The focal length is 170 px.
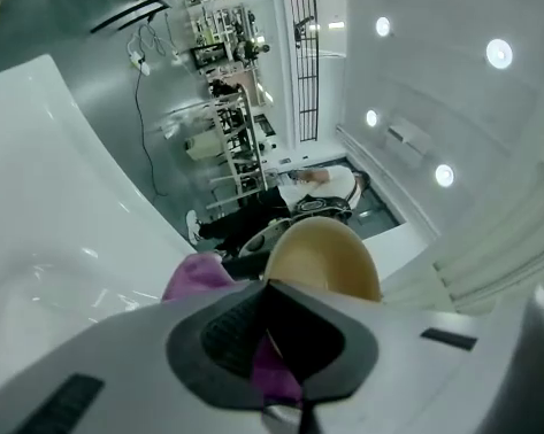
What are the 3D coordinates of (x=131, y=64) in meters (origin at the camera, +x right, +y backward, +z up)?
(-0.815, -0.589, 0.862)

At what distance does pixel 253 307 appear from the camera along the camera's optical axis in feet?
0.310

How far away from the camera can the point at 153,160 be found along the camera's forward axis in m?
0.965

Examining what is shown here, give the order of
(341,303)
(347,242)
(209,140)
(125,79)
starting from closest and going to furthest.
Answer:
(341,303)
(347,242)
(125,79)
(209,140)

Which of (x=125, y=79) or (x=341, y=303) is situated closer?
(x=341, y=303)

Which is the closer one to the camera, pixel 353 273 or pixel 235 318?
pixel 235 318

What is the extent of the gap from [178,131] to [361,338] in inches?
71.60

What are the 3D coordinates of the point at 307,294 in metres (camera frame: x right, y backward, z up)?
(0.019, -0.087, -0.041)

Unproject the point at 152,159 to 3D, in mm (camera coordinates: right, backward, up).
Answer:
(-789, -952, 368)

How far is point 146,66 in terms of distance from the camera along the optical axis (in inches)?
28.81

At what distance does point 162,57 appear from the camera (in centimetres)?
93.0

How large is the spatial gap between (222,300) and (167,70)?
1.874 metres

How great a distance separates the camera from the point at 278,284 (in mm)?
101

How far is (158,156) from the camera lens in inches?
40.31

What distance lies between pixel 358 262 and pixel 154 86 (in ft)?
5.064

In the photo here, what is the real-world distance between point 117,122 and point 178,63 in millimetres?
1391

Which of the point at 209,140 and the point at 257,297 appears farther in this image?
the point at 209,140

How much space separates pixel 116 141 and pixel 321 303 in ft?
3.339

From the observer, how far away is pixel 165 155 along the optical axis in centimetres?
112.3

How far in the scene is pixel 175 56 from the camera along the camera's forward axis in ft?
3.856

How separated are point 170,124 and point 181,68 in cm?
87.5

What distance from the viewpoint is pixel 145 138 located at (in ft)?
2.819

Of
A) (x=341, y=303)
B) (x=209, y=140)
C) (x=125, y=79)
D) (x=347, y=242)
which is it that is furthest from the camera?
(x=209, y=140)
